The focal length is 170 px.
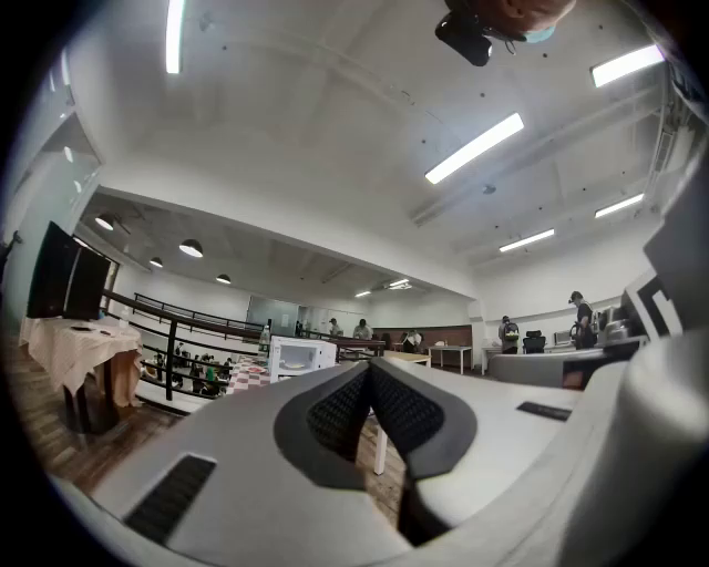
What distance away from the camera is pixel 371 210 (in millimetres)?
2839

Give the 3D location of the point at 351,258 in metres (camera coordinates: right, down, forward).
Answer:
(-0.180, -0.294, 2.418)

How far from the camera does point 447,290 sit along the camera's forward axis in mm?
3643

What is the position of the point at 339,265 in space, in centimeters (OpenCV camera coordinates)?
(-77.0, -42.2, 519.0)

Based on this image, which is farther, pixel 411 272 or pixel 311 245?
pixel 411 272

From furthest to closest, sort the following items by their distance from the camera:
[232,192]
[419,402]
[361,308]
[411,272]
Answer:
[361,308] → [411,272] → [232,192] → [419,402]

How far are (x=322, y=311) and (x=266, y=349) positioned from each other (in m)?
4.607

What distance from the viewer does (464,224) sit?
333.3cm

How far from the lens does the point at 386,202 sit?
311.3 cm

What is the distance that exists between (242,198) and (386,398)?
8.025 feet

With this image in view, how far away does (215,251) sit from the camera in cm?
422.6

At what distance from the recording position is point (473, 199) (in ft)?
8.706

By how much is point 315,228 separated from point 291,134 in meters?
1.572

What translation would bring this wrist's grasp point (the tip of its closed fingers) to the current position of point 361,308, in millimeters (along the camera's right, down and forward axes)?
(-94, 1061, 6023)

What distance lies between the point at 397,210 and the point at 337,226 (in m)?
1.502

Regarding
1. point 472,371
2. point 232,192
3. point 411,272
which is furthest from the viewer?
point 472,371

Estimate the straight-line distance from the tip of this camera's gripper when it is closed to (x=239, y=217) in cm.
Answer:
224.7

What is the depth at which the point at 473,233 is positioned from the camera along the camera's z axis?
139.08 inches

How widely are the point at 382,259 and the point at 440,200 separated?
156.0 cm

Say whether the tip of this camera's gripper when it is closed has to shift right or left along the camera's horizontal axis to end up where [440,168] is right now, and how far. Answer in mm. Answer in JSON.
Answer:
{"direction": "right", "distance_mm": 808}

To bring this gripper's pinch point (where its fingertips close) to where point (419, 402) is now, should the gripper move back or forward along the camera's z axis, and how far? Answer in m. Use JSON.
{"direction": "back", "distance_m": 0.048}

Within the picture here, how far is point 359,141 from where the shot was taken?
6.641ft

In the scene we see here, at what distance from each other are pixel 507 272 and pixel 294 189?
559.7 cm

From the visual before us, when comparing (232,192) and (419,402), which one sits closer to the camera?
(419,402)

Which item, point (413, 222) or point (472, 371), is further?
point (472, 371)

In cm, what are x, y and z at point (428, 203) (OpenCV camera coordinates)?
(124.7, -147.2, 297.6)

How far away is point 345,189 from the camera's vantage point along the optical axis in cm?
261.4
